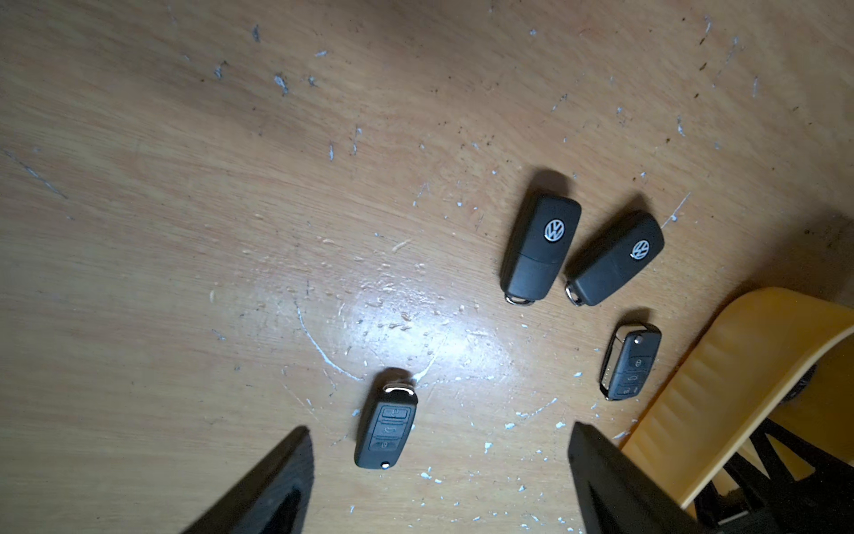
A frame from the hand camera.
How far ahead of your fingertips is the black key at (385, 430), counting only the way the gripper faces in cm? Tell me briefly.
Answer:
The black key at (385, 430): 7.6 cm.
How far should you strafe to line up with the black key at (385, 430) in cm? Tell me briefly.
Answer:
3.6 cm to the left, more or less.
